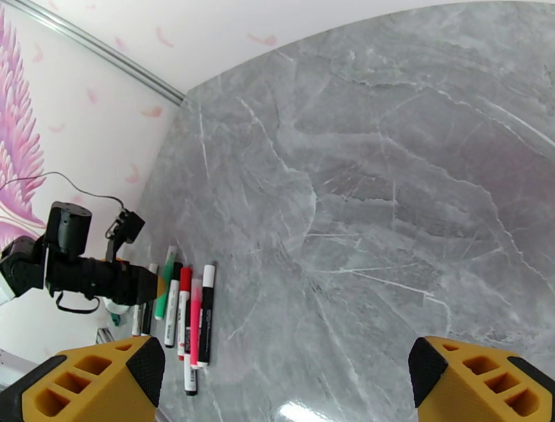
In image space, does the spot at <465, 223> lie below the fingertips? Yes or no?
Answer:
No
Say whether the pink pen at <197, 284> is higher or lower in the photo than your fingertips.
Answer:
Higher
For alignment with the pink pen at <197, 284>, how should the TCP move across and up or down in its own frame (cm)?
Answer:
12.9 centimetres to the left, 19.4 centimetres down
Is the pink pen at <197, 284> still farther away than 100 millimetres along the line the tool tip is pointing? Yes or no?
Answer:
Yes
